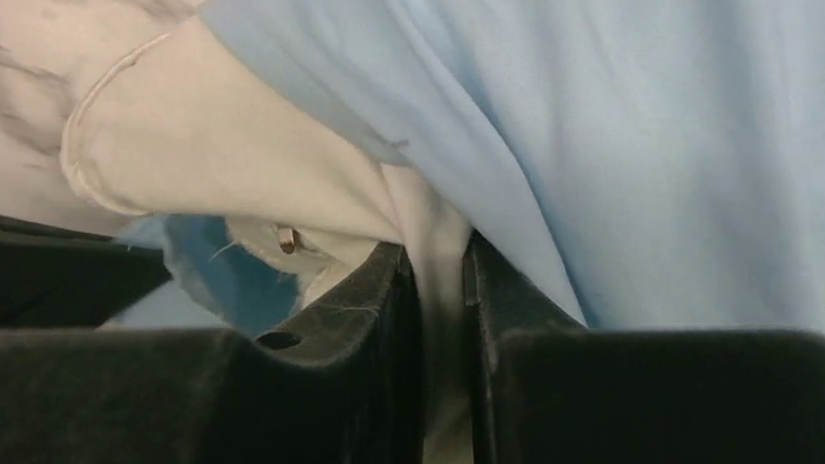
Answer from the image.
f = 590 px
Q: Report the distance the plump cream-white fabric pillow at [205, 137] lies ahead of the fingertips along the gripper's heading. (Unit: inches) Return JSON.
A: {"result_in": 0.7}
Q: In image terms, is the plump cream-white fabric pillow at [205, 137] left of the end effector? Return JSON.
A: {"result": true}
